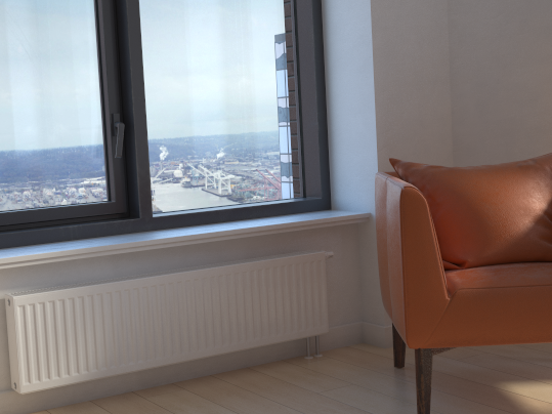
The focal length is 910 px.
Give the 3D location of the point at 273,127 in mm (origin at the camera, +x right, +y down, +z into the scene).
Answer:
(-12, -373, 4289)

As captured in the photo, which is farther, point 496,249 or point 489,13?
point 489,13

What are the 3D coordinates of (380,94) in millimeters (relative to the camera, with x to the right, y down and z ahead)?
(453, -491, 4039)

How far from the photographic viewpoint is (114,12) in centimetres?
378

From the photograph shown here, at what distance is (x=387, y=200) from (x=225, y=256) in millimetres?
840

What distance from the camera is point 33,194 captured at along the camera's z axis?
143 inches

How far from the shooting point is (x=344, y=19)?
13.6 ft

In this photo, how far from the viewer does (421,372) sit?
3070mm

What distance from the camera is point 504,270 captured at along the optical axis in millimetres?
3192

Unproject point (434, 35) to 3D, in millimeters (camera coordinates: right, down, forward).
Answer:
(713, -777, 4202)

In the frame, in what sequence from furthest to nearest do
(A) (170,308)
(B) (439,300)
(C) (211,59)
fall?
(C) (211,59), (A) (170,308), (B) (439,300)

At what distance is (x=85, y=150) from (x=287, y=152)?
1.03m

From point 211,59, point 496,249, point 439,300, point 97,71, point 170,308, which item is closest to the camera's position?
point 439,300

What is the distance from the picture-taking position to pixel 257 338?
12.4 feet

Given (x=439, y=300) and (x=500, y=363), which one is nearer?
(x=439, y=300)

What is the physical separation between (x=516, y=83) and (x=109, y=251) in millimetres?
2024

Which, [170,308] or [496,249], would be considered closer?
[496,249]

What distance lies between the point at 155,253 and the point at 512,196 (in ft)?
4.49

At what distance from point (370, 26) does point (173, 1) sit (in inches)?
34.0

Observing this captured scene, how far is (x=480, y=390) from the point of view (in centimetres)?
343

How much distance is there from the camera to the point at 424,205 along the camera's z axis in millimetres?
2992

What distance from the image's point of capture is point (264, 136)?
4.26m

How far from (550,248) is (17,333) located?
6.26 feet
